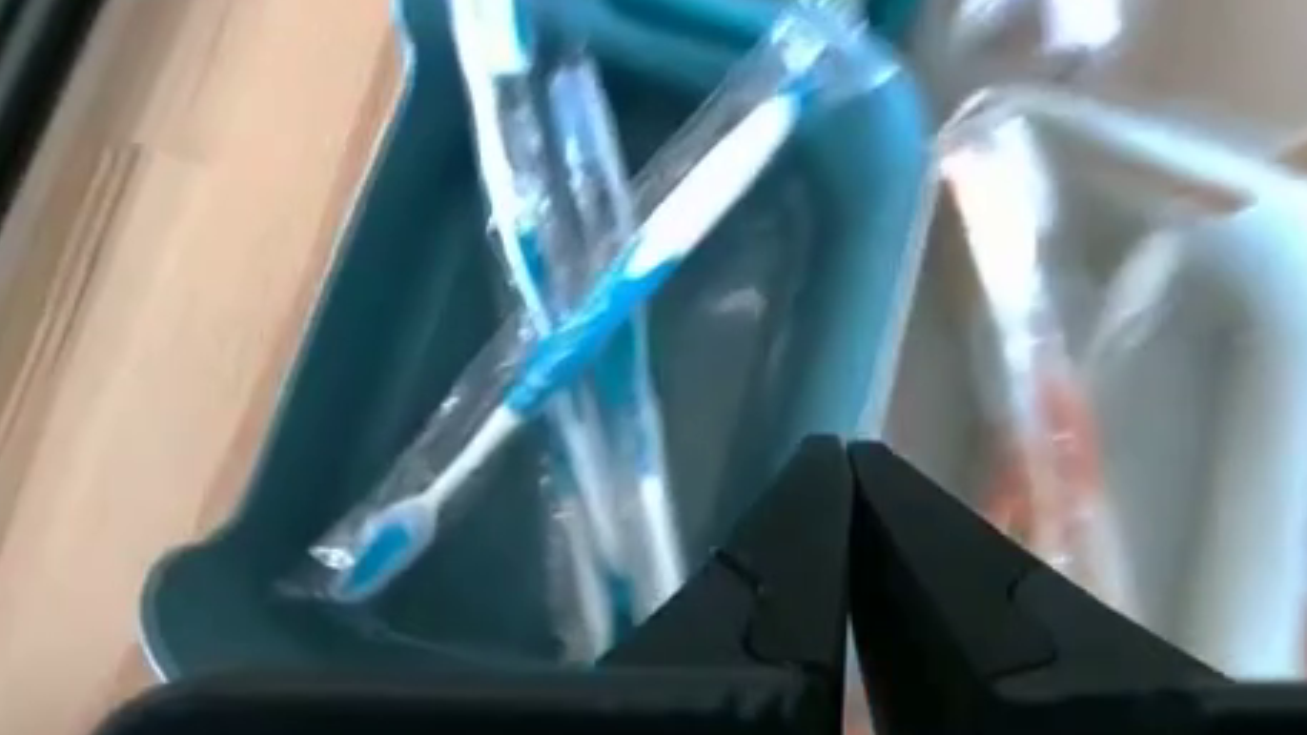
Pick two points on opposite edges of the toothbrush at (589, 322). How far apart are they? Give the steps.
Real size ≈ 17.4 cm
Edge pixels: (336, 599), (800, 93)
Size in pixels = √((800 − 336)² + (599 − 93)²) = 687 px
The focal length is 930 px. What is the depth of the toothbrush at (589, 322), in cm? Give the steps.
Depth = focal length × real size / size in pixels = 930 × 17.4 / 687 = 23.6 cm
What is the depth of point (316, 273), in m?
0.289
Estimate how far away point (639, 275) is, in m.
0.240
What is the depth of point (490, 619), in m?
0.254
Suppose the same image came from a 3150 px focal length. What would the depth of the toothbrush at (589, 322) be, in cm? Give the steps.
Depth = focal length × real size / size in pixels = 3150 × 17.4 / 687 = 79.8 cm
